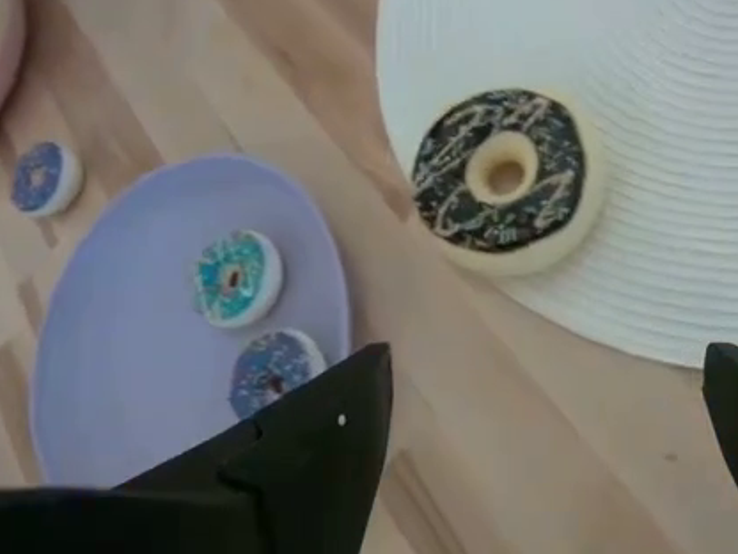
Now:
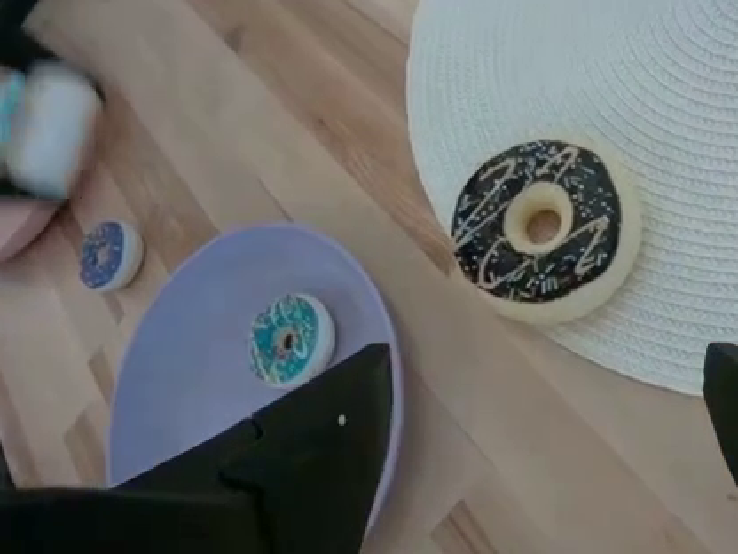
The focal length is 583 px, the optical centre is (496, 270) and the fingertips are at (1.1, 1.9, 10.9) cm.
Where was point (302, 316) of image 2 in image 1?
[250, 254]
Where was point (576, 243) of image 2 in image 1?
[538, 195]
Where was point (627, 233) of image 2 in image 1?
[589, 190]
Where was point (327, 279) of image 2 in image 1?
[277, 216]
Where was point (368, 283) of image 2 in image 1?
[320, 222]
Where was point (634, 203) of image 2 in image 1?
[599, 160]
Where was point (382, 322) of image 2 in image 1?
[332, 264]
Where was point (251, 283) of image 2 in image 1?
[195, 215]
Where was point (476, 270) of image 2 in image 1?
[434, 216]
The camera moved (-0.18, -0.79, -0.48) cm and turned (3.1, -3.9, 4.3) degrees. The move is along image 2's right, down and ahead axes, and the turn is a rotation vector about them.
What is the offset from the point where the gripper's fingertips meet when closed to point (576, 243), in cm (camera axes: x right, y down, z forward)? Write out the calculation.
Same point in image 1: (538, 195)
Lens distortion: small
Corrected for the turn = (538, 195) rotated by (-3.1, 3.9, -4.3) degrees = (573, 222)
Parallax in y = 222 - 243 = -21 px
Pixels from centre = 222 - 270 = -48 px
Depth = (focal length * move down - pixels from centre * move ahead) / parallax = (583 * (-0.79) - (-48) * (-0.48)) / (-21) = (-460.57 - 23.04) / (-21) = -483.61 / (-21) = 23.0 cm
Right of the camera = (x - centre x) * depth / focal length = (576 - 496) * 23.0 / 583 = 3.2 cm
Down from the camera = (y - centre y) * depth / focal length = (243 - 270) * 23.0 / 583 = -1.1 cm
Offset = (right, down, depth) - fingertips = (3.2, -1.1, 23.0) - (1.1, 1.9, 10.9) = (2.1, -3.0, 12.1) cm
Is that point where the fingertips would close? no
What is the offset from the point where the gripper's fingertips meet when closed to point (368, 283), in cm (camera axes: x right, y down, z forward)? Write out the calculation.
Same point in image 1: (320, 222)
Lens distortion: small
Corrected for the turn = (320, 222) rotated by (-3.1, 3.9, -4.3) degrees = (361, 266)
Parallax in y = 266 - 283 = -17 px
Pixels from centre = 266 - 270 = -4 px
Depth = (focal length * move down - pixels from centre * move ahead) / parallax = (583 * (-0.79) - (-4) * (-0.48)) / (-17) = (-460.57 - 1.92) / (-17) = -462.49 / (-17) = 27.2 cm
Right of the camera = (x - centre x) * depth / focal length = (368 - 496) * 27.2 / 583 = -6.0 cm
Down from the camera = (y - centre y) * depth / focal length = (283 - 270) * 27.2 / 583 = 0.6 cm
Offset = (right, down, depth) - fingertips = (-6.0, 0.6, 27.2) - (1.1, 1.9, 10.9) = (-7.1, -1.3, 16.3) cm
Is that point where the fingertips would close? no
